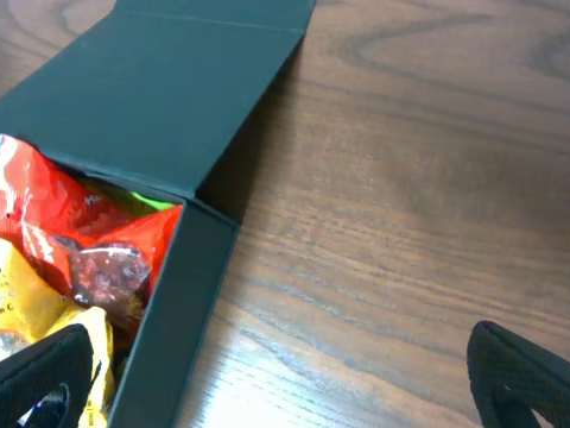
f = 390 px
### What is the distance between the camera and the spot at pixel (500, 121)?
approx. 26.3 centimeters

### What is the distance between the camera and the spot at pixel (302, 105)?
approx. 30.0 centimeters

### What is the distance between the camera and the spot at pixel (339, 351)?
approx. 25.6 centimeters

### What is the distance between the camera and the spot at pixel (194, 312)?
approx. 25.8 centimeters

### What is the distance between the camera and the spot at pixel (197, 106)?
approx. 26.3 centimeters

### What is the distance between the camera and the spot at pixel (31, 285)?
approx. 25.3 centimeters

